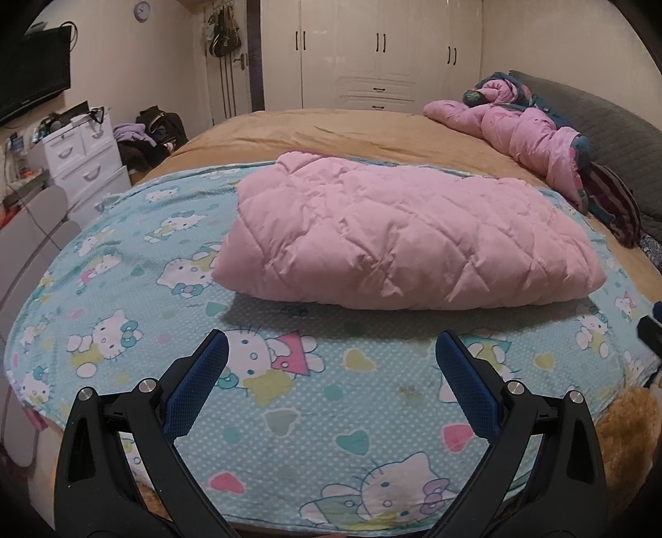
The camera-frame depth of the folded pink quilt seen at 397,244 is 232 mm.
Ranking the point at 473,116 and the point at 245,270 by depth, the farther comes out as the point at 473,116.
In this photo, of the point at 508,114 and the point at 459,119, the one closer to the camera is the point at 508,114.
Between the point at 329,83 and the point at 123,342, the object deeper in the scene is the point at 329,83.
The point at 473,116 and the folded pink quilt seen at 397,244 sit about 1429 mm from each other.
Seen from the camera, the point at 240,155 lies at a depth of 702 mm.
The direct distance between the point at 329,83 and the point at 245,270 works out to 2597 mm.
